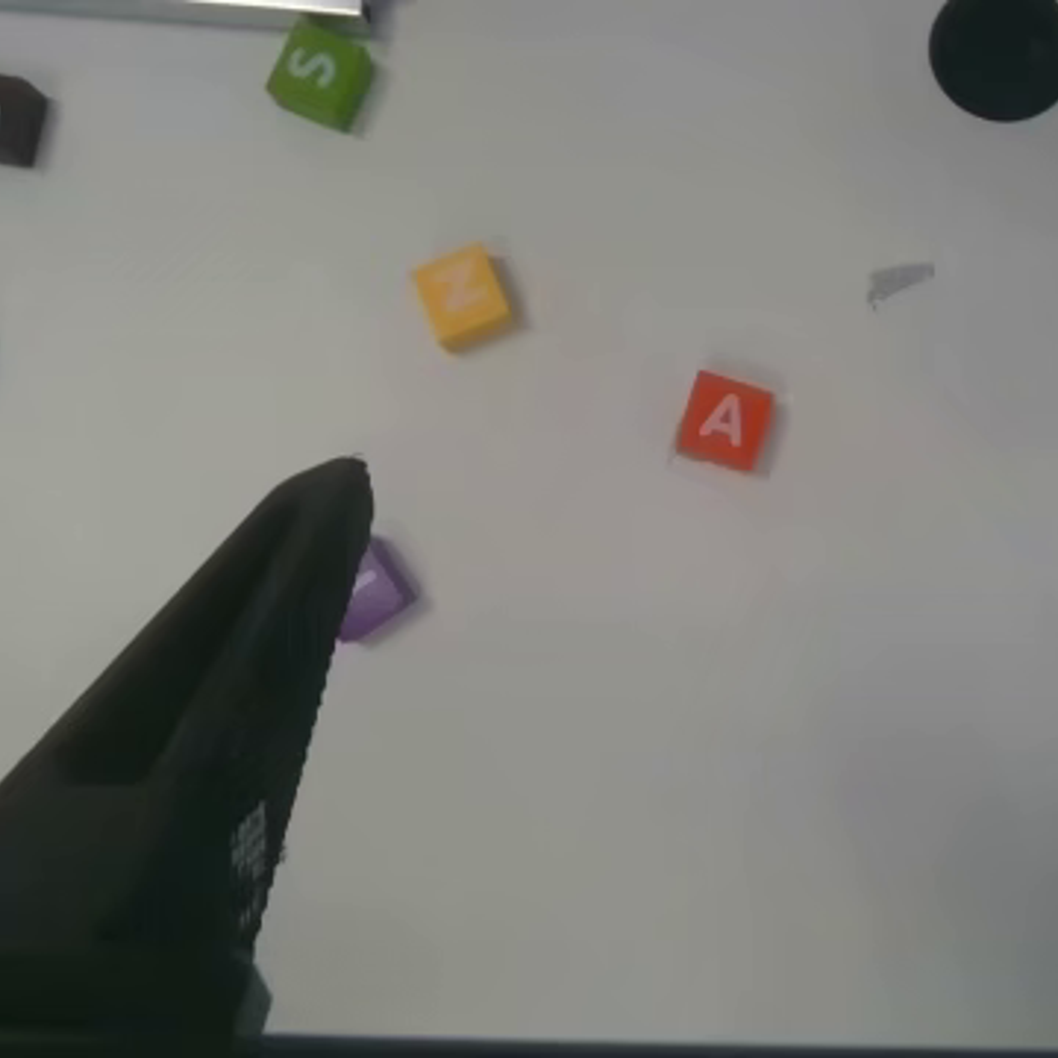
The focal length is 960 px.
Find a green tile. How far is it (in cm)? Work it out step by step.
Position in the image: (321, 72)
Edges: (281, 57), (362, 93)
Size in the image = √((362 − 281)² + (93 − 57)²) = 89 px
Real size ≈ 3.2 cm
Distance from the camera = focal length × real size / size in the image = 960 × 3.2 / 89 = 34.5 cm
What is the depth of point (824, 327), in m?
0.37
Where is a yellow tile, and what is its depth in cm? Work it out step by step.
Position in the image: (459, 289)
Edges: (446, 255), (481, 339)
Size in the image = √((481 − 446)² + (339 − 255)²) = 91 px
Real size ≈ 3.3 cm
Distance from the camera = focal length × real size / size in the image = 960 × 3.3 / 91 = 34.8 cm
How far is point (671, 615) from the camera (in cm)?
35.9
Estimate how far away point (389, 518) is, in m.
0.36
